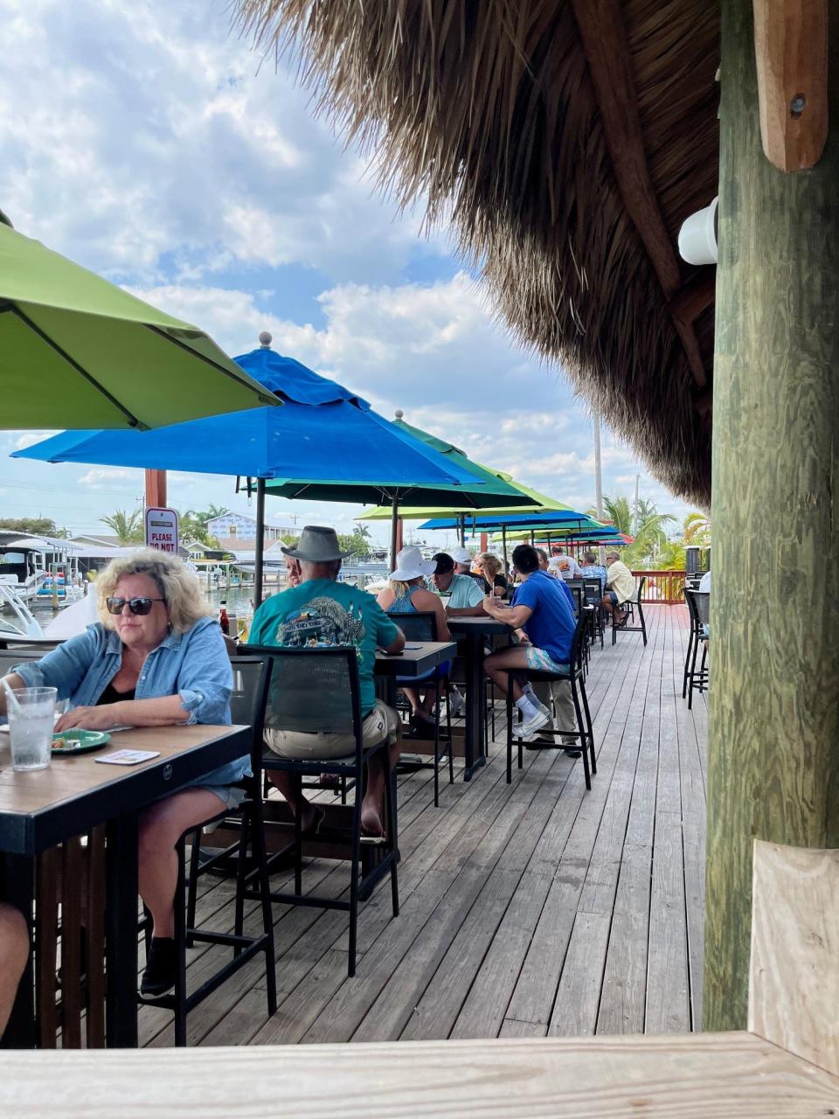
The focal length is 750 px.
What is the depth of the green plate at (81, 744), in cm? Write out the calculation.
Edge pixels: (52, 742), (109, 742)
True size ~ 14.4 cm
Size in the image = 109 - 52 = 57 px
Distance from the camera = focal length * true size / size in the image = 750 * 14.4 / 57 = 189.5 cm
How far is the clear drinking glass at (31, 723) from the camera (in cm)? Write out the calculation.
Edge pixels: (31, 687), (32, 771)
True size ~ 18.7 cm
Size in the image = sqrt((32 - 31)**2 + (771 - 687)**2) = 84 px
Distance from the camera = focal length * true size / size in the image = 750 * 18.7 / 84 = 167.0 cm
